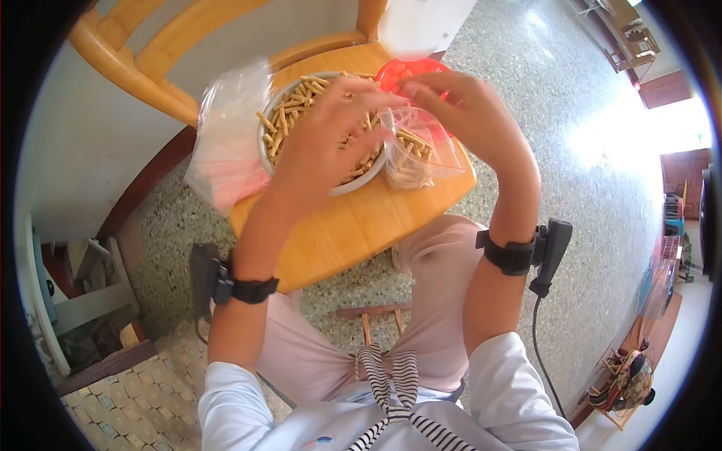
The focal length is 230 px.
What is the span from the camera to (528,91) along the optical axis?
815 millimetres

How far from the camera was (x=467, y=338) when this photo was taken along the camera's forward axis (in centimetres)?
25.9

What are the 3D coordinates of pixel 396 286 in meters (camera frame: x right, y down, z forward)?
(0.107, 0.222, 0.804)

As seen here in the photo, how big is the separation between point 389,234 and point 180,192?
0.879 m

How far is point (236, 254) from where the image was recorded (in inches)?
7.91

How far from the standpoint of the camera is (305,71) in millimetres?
347

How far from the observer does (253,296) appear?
204 millimetres

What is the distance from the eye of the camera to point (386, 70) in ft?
1.030

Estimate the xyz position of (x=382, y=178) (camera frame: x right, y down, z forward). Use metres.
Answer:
(0.024, -0.072, 0.357)

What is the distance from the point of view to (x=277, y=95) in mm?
286

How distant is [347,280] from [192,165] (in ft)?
2.019

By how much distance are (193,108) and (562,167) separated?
1.431 m

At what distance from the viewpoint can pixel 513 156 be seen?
0.154 meters

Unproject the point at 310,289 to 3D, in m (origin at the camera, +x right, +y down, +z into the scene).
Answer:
(-0.200, 0.235, 0.786)

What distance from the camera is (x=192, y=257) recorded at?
16.1cm

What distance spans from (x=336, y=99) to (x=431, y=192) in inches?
9.73

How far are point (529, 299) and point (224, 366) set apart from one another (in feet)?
3.823
